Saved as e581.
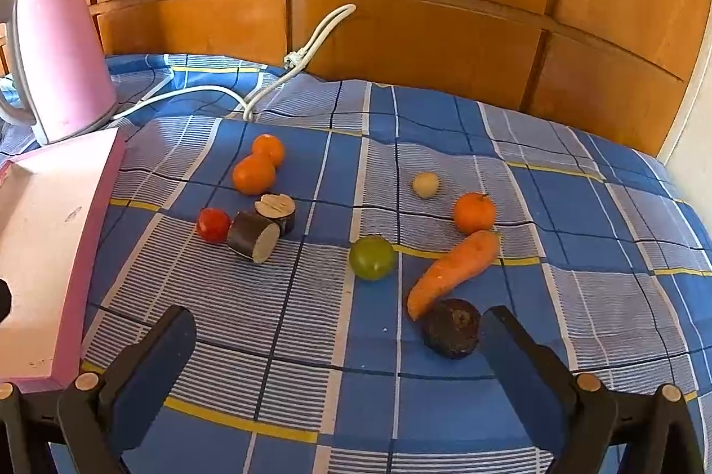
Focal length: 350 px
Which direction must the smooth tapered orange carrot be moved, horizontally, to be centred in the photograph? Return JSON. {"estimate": "left"}
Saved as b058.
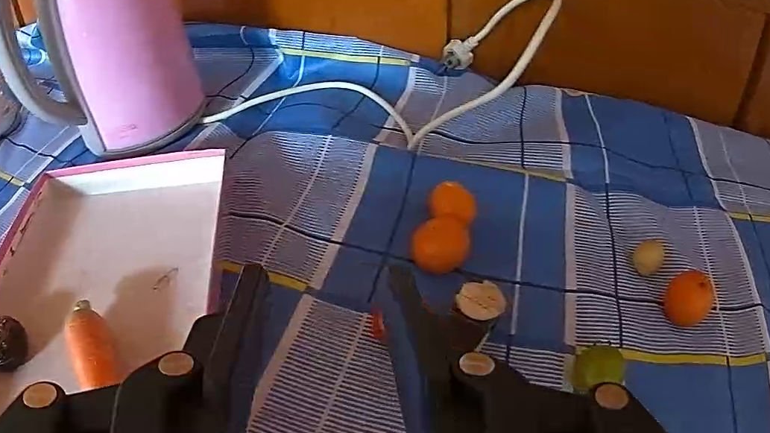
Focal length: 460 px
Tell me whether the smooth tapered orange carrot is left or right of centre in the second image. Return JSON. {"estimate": "left"}
